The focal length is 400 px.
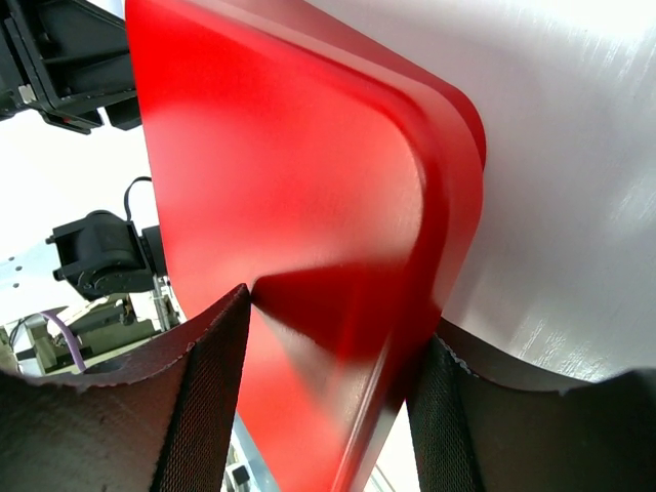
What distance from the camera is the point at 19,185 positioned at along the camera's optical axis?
0.645m

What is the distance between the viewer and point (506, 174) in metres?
0.118

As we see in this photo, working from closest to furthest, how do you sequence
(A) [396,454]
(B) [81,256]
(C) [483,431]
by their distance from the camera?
(C) [483,431], (A) [396,454], (B) [81,256]

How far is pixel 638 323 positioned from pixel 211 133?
13.7cm

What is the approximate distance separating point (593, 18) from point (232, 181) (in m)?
0.108

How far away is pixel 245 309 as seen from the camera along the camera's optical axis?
0.135 metres

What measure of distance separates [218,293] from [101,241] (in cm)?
30.7

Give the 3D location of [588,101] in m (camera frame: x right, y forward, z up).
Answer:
(0.061, 0.094, 0.034)

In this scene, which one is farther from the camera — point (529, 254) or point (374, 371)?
point (529, 254)

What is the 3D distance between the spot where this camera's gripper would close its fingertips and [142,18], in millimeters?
133

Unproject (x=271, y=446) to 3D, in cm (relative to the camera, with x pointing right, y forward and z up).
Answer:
(-2.5, 17.2, -8.7)

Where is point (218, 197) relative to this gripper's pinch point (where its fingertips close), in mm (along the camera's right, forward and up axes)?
(-39, 1, 36)

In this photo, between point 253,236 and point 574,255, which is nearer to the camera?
point 574,255

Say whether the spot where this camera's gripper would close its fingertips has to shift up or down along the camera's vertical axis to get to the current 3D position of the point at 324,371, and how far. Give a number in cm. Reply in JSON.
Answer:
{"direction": "down", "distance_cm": 1.9}

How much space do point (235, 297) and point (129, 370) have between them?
5.7cm

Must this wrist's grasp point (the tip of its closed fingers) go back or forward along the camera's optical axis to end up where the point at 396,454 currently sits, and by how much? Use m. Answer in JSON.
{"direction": "forward", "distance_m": 0.078}

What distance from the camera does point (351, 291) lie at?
9.6cm

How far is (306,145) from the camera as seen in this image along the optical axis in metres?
0.096

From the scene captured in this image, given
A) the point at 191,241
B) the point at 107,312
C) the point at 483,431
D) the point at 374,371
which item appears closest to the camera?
the point at 483,431

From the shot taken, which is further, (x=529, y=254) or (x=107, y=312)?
(x=107, y=312)

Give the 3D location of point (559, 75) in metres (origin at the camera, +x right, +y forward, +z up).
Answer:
(0.057, 0.098, 0.042)

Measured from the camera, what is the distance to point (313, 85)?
88mm

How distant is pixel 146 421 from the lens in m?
0.064

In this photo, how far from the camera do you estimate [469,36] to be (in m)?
0.116

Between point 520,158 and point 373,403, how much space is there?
79 mm

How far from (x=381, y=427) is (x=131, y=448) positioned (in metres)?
0.072

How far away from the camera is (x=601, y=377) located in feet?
0.360
